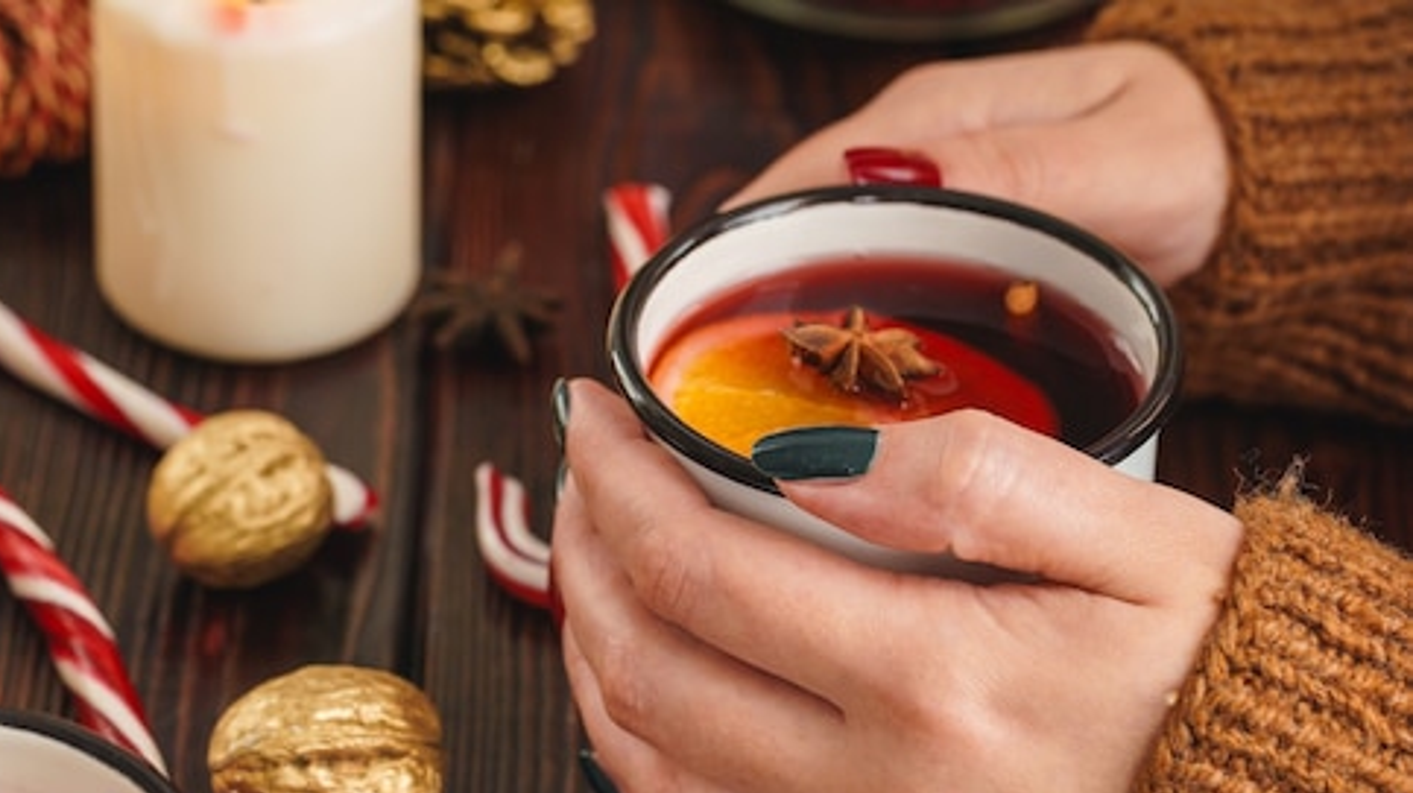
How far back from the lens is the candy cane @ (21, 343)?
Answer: Roughly 73.4cm from the viewpoint.
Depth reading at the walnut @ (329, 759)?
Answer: 62.9cm from the camera.
